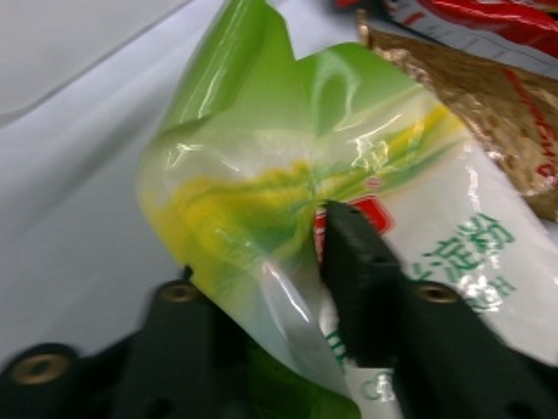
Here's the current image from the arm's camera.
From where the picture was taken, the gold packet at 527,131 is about 7.0 in away.
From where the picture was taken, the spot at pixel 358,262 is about 3.0 in away.
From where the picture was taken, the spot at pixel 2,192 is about 3.9 in away.
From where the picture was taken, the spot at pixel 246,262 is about 3.1 in away.
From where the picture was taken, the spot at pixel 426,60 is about 7.0 in away.
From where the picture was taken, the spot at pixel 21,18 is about 4.9 in away.
